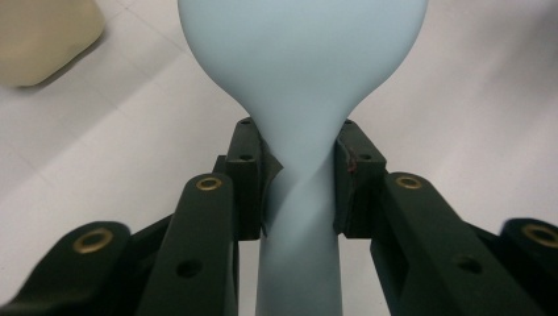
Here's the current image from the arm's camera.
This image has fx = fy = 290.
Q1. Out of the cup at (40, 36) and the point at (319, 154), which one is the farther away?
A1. Farther: the cup at (40, 36)

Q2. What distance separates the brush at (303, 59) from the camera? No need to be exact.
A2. The camera is 7 centimeters from the brush at (303, 59).

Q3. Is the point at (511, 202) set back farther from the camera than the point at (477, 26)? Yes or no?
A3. No

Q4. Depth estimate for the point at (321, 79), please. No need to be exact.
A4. Looks like 7 centimeters.

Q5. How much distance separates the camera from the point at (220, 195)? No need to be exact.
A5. Roughly 7 centimeters.

